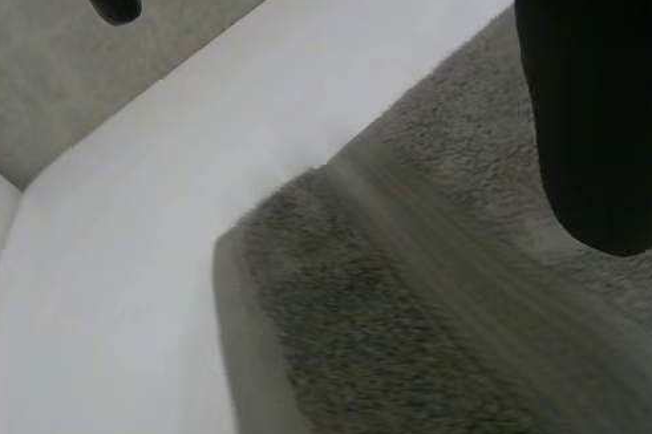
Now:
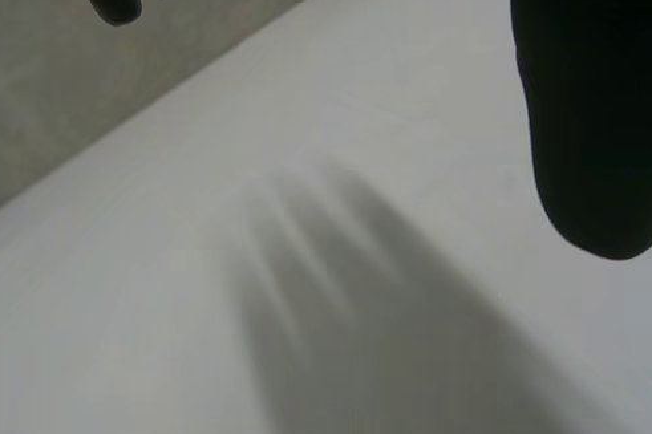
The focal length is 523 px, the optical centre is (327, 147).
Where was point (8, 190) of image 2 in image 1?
[54, 149]
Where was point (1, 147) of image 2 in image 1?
[44, 106]
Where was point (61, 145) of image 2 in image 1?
[104, 101]
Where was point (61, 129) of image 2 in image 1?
[103, 84]
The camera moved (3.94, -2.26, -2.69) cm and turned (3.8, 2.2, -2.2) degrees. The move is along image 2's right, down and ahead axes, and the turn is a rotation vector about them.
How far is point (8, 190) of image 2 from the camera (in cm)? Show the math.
Match in image 1: (54, 149)
Lens distortion: small
With the camera's turn undone = (54, 149) rotated by (-3.8, -2.2, 2.2) degrees = (27, 173)
Parallax in x = 27 − 8 = 19 px
Pixels from centre = 27 − 327 = -300 px
Depth = (focal length × move right − pixels from centre × move ahead) / parallax = (523 × 3.94 − (-300) × (-2.69)) / 19 = (2060.62 − 807) / 19 = 1253.62 / 19 = 66.0 cm
